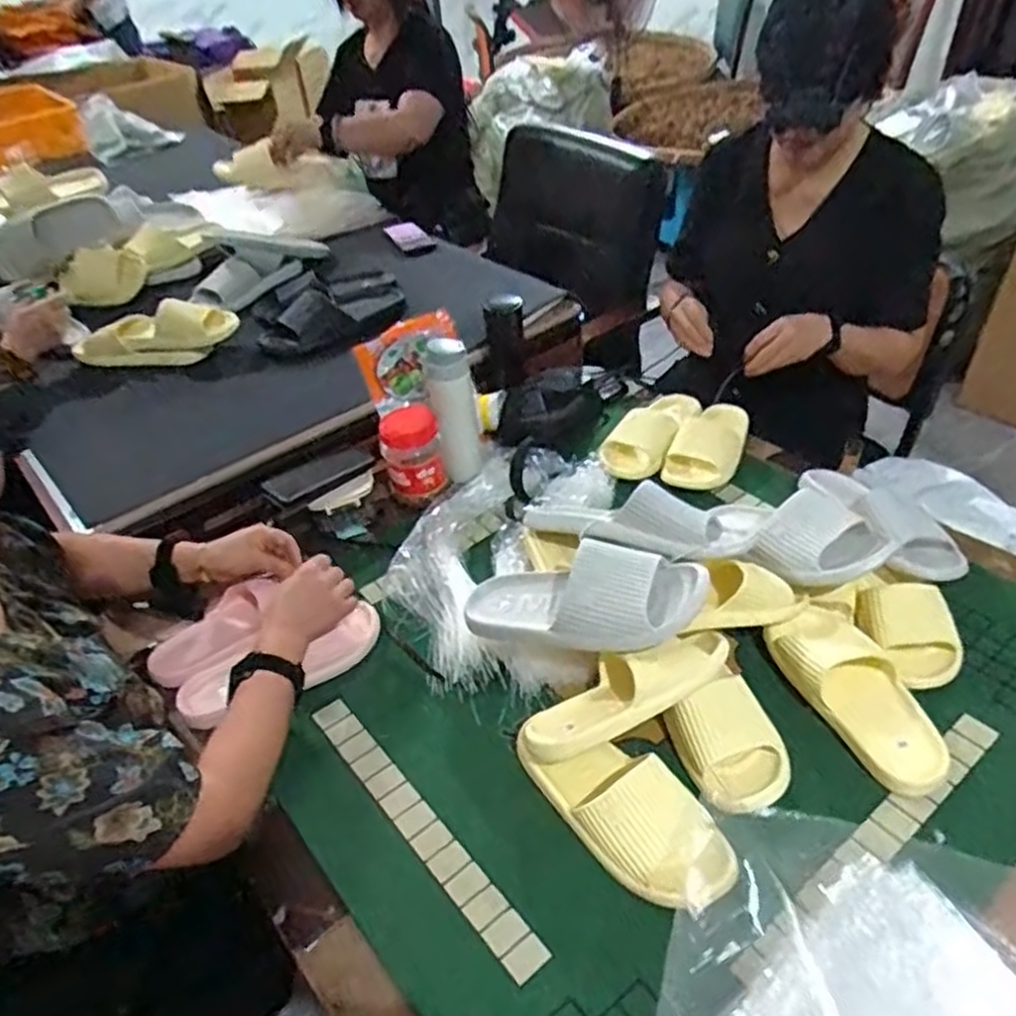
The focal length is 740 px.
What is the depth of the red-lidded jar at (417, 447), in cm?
115.0
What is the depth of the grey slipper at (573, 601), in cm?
85.9
